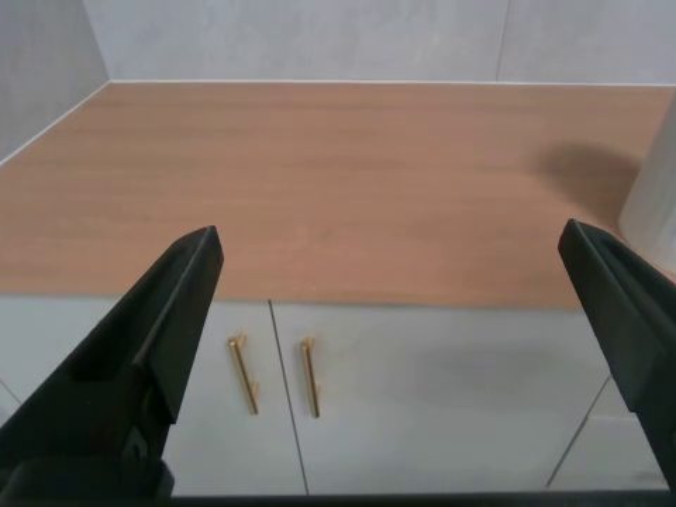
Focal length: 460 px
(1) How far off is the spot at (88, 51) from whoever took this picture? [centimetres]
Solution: 87.6 centimetres.
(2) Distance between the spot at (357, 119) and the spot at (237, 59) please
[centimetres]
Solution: 31.5 centimetres.
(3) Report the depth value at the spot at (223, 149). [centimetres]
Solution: 71.0 centimetres.
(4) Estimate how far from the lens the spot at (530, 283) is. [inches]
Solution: 17.9 inches.
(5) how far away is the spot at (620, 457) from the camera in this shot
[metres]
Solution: 0.685 metres.
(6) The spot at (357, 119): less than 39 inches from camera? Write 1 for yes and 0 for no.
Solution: 1
